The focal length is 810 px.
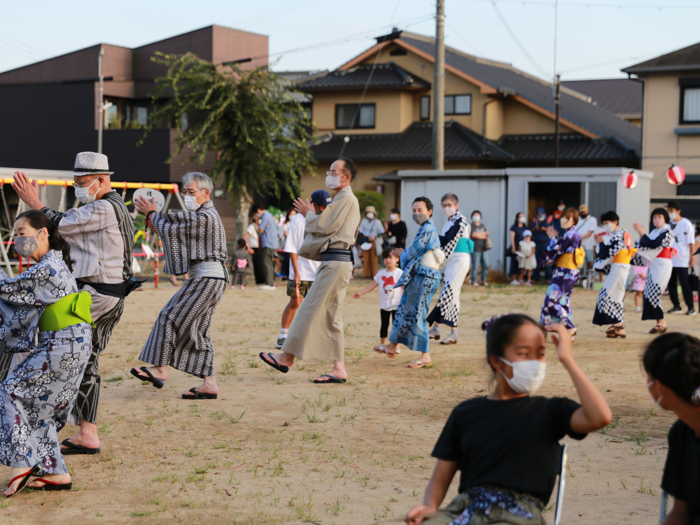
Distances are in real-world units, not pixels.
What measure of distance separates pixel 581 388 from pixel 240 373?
5.43 m

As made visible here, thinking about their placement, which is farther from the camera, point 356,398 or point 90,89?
point 90,89

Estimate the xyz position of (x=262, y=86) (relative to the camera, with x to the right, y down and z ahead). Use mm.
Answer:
(-2440, -4900, 22591)

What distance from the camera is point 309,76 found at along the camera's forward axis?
32.8 meters

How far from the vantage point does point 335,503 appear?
4187mm

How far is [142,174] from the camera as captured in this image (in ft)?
103

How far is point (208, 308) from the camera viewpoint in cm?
633

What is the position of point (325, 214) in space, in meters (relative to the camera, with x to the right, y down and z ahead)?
(-0.21, -0.41, 6.92)

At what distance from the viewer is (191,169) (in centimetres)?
3216

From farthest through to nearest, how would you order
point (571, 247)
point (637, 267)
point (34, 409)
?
1. point (637, 267)
2. point (571, 247)
3. point (34, 409)

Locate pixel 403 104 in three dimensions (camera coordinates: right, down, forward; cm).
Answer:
(206, -604, 3119)

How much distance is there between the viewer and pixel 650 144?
83.8 feet

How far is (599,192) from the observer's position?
60.9ft

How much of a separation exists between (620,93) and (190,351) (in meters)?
39.9

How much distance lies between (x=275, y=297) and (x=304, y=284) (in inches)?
237

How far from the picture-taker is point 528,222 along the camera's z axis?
19456 millimetres

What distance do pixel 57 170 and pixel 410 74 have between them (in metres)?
13.5

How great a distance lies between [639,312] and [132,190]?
18186 millimetres

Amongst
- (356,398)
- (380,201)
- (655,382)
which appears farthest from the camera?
(380,201)

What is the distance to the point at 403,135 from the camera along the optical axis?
102ft

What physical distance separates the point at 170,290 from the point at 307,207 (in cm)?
1007

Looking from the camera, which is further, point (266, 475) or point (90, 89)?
point (90, 89)

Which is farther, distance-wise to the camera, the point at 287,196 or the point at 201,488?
the point at 287,196
